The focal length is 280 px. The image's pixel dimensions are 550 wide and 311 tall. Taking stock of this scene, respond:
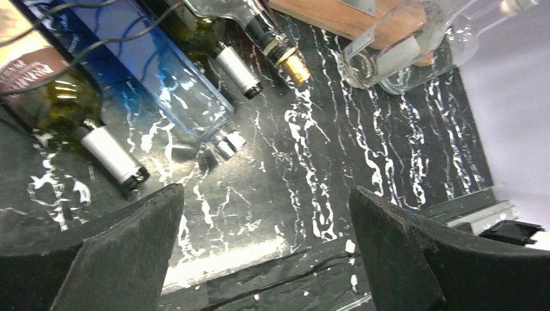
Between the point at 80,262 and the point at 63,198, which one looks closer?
the point at 80,262

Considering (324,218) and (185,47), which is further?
(324,218)

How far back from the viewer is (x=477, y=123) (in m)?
0.70

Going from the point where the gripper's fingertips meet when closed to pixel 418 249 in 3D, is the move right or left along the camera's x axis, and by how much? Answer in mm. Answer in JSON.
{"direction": "right", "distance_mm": 46}

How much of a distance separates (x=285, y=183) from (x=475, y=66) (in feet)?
2.04

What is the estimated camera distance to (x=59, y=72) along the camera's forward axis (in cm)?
25.2

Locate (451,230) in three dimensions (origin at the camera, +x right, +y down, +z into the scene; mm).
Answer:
(58, 23, 88)

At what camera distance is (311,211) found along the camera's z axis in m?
0.44

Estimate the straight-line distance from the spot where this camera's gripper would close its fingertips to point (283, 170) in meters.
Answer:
0.28

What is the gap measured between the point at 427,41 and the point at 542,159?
17.48 inches

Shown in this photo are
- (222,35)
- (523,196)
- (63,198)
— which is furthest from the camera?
(523,196)

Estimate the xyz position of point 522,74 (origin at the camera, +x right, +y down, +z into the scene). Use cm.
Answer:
(56.3, -18.8, 61.7)

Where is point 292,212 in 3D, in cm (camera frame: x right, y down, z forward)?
(3.3, 8.1, 42.1)

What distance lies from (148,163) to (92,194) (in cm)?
6.9

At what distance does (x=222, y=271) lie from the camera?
14.27 inches

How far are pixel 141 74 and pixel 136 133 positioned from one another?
0.09 meters

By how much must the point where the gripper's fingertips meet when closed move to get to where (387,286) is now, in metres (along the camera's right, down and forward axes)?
(0.046, 0.030, -0.047)

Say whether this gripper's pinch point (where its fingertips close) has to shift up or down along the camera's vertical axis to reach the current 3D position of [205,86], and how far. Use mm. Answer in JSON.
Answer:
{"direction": "up", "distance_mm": 96}

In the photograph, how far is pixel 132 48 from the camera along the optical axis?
293mm

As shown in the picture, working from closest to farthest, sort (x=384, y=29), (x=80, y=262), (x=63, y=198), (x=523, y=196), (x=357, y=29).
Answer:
(x=80, y=262), (x=63, y=198), (x=384, y=29), (x=357, y=29), (x=523, y=196)

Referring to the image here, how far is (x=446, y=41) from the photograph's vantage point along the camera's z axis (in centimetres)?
43.8

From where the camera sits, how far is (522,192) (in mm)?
650

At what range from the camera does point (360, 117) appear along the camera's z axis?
52.1 centimetres

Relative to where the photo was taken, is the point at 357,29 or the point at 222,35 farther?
the point at 357,29

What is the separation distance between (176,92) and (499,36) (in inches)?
29.57

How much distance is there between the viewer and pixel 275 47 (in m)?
0.27

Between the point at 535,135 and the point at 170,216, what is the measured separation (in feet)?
2.63
